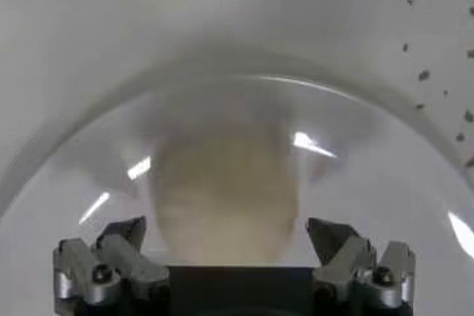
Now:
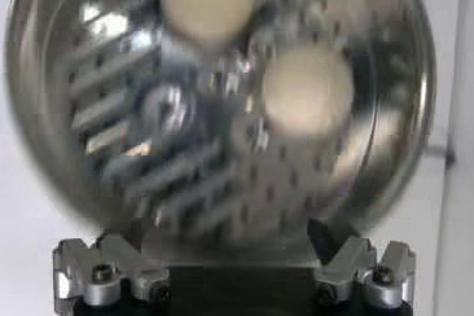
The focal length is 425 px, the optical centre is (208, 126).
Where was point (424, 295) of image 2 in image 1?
out of view
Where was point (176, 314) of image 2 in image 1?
on the gripper
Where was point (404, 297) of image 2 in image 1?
on the gripper
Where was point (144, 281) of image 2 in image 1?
moved
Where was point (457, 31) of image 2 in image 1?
out of view
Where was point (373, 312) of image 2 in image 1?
on the gripper
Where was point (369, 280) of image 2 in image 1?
on the gripper
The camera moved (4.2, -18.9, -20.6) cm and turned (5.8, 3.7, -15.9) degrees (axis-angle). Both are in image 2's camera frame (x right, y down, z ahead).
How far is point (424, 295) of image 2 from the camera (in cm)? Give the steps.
Match in image 1: out of view, so can't triangulate
Estimated depth ≈ 49.8 cm
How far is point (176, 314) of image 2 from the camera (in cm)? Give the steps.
Match in image 1: it moves with the camera, so can't triangulate
Estimated depth ≈ 13.9 cm
